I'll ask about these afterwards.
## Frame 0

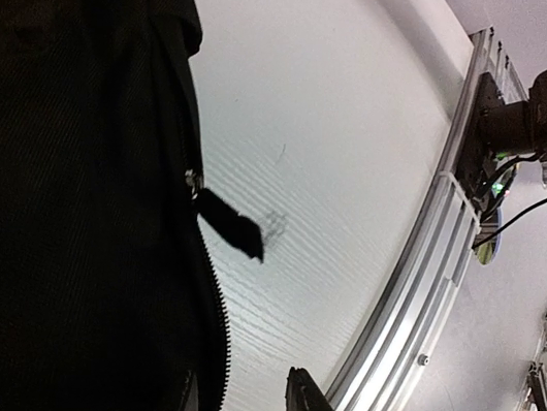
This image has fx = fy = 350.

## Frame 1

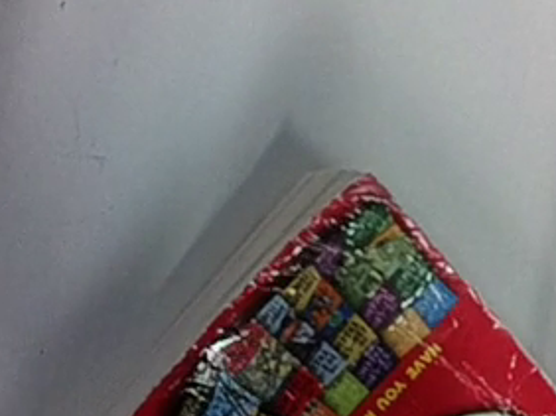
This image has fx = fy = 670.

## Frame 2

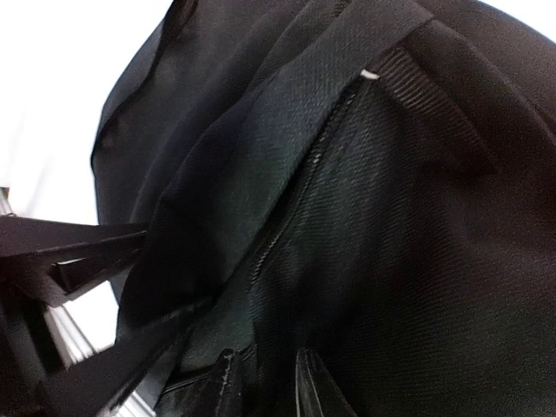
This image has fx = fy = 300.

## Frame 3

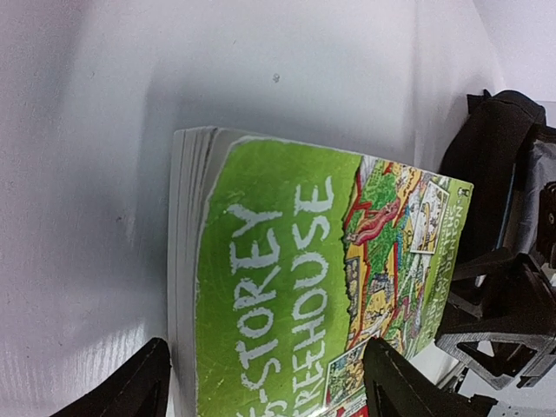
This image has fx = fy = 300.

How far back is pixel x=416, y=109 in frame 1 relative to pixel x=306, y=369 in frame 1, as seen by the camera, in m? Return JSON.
{"result_m": 0.034}
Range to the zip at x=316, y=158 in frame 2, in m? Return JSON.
{"result_m": 0.089}
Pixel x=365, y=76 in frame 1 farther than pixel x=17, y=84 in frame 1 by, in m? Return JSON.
{"result_m": 0.025}
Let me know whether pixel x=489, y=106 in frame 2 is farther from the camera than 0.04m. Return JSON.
{"result": true}
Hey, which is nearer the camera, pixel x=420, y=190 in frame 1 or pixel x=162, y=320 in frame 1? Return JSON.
{"result": "pixel x=162, y=320 in frame 1"}
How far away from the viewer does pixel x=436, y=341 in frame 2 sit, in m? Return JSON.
{"result_m": 0.070}
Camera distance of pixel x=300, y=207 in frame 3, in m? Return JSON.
{"result_m": 0.089}
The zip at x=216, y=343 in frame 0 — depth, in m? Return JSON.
{"result_m": 0.200}
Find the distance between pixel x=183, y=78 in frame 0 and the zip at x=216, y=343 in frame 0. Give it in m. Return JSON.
{"result_m": 0.158}
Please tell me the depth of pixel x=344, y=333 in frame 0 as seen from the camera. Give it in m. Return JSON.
{"result_m": 0.262}
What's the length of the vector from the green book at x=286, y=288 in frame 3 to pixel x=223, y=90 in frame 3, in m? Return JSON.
{"result_m": 0.080}
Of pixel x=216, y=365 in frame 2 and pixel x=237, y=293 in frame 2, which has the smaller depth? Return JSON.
{"result": "pixel x=216, y=365 in frame 2"}
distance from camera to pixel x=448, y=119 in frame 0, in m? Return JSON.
{"result_m": 0.361}
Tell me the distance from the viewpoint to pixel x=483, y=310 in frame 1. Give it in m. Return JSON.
{"result_m": 0.129}
